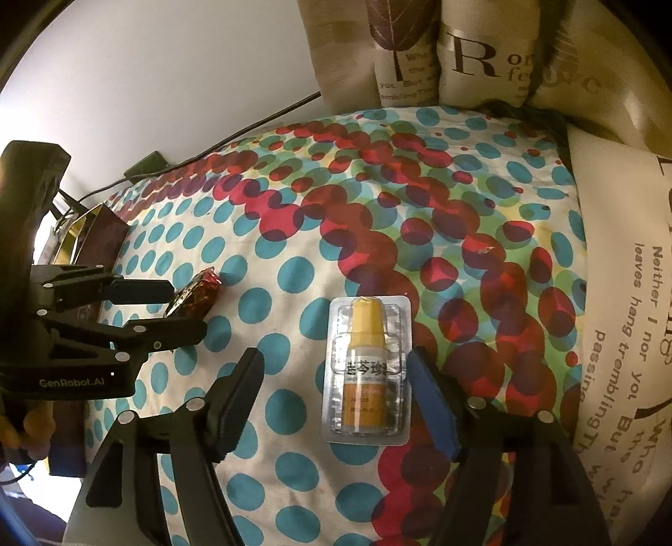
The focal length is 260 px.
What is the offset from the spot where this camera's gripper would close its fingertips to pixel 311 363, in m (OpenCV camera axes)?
(-0.014, 0.004, 0.001)

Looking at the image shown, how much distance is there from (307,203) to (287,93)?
0.152 metres

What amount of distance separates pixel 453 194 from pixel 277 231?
12.6 centimetres

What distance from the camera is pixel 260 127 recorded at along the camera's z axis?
24.5cm

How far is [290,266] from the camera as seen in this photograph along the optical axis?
0.161 metres

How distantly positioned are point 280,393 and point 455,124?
0.264 metres

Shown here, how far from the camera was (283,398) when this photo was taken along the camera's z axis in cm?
12.5

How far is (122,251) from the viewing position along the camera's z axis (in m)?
0.233

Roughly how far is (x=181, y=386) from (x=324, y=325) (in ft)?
0.357

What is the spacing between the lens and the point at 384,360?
11.1 cm

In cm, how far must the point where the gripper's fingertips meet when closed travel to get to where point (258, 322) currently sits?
5.3

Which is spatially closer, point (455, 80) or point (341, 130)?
point (455, 80)

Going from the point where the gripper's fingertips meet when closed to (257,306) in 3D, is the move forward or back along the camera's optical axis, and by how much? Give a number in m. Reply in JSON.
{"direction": "forward", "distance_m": 0.025}

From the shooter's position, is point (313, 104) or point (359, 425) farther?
point (313, 104)

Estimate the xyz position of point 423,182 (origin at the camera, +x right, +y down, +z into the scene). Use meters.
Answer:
(0.063, -0.074, 0.167)

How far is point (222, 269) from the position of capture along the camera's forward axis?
0.571ft

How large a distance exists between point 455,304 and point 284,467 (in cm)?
12.5

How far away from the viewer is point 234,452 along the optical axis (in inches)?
4.62

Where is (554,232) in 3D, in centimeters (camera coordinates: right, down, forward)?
(14.2, -3.5, 12.0)

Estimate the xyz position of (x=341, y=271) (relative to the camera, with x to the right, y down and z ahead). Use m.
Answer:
(0.004, -0.008, 0.149)

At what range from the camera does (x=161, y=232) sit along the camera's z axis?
21.9cm

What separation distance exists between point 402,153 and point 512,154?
0.102 m

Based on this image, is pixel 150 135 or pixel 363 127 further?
pixel 150 135

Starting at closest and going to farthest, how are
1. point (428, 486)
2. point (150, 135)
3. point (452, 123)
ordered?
point (428, 486) → point (452, 123) → point (150, 135)

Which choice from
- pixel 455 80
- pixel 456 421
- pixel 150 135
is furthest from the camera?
pixel 150 135

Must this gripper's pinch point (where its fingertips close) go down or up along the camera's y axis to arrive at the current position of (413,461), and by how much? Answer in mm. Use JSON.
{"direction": "down", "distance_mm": 48}

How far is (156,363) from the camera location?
15.5 centimetres
